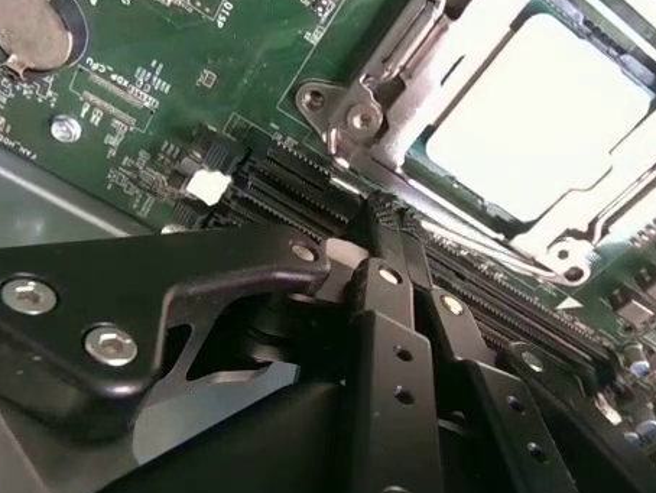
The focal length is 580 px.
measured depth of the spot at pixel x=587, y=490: 0.095 metres.
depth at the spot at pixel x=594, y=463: 0.095 metres.
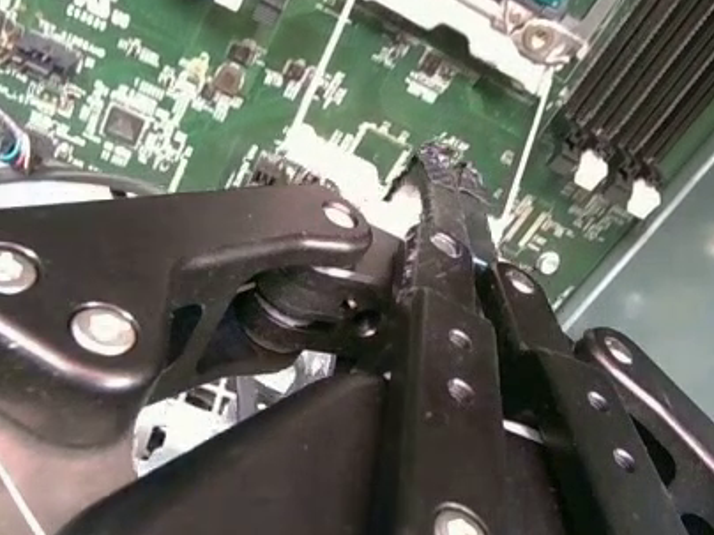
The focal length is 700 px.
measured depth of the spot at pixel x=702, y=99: 0.205 metres.
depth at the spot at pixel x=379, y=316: 0.117 metres.
